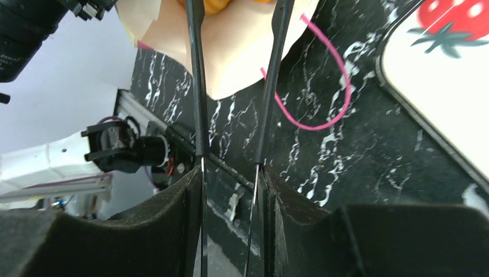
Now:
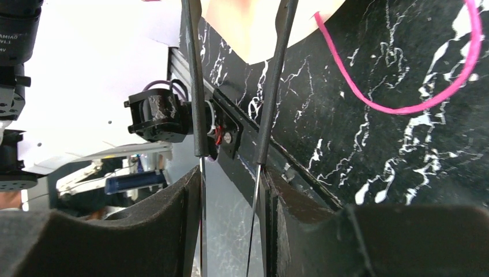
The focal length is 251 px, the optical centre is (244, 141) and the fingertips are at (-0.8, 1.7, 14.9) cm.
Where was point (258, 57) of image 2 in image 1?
[222, 94]
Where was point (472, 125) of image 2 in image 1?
[356, 138]
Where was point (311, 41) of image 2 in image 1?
[255, 88]
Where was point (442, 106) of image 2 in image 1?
[340, 128]
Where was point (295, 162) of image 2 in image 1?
[243, 181]
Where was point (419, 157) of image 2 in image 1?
[331, 162]
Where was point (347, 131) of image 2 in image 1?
[284, 150]
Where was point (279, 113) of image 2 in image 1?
[230, 142]
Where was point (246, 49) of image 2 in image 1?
[216, 84]
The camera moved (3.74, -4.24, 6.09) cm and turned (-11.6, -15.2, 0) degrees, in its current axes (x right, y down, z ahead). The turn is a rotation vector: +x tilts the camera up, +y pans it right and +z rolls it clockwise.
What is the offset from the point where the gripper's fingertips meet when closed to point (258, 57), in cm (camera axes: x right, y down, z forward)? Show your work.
Same point in image 1: (222, 94)
Lens distortion: small
Without the rotation = (222, 94) rotated by (11.6, 15.2, 0) degrees = (290, 37)
Disparity in x = 290 - 258 = 32 px
Pixels from centre = 290 - 244 = 46 px
Depth = (focal length * move right - pixels from centre * move ahead) / disparity = (251 * 3.74 - 46 * 6.09) / 32 = (938.74 - 280.14) / 32 = 658.6 / 32 = 20.6 cm
Right of the camera = (x - centre x) * depth / focal length = (258 - 244) * 20.6 / 251 = 1.1 cm
Down from the camera = (y - centre y) * depth / focal length = (57 - 141) * 20.6 / 251 = -6.9 cm
From the fingertips = (right, down, depth) - fingertips = (1.1, -6.9, 20.6) - (-0.8, 1.7, 14.9) = (1.9, -8.6, 5.7) cm
Between the fingers? no
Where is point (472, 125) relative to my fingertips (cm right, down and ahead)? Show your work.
Same point in image 1: (356, 138)
Lens distortion: small
Without the rotation = (356, 138) rotated by (11.6, 15.2, 0) degrees = (454, 81)
Disparity in y = 81 - 125 = -44 px
Pixels from centre = 81 - 141 = -60 px
Depth = (focal length * move down - pixels from centre * move ahead) / disparity = (251 * (-4.24) - (-60) * 6.09) / (-44) = (-1064.24 - (-365.4)) / (-44) = -698.84 / (-44) = 15.9 cm
Right of the camera: about 14.7 cm
Down from the camera: about -1.0 cm
From the fingertips = (right, down, depth) - fingertips = (14.7, -1.0, 15.9) - (-0.8, 1.7, 14.9) = (15.5, -2.7, 1.0) cm
Between the fingers? no
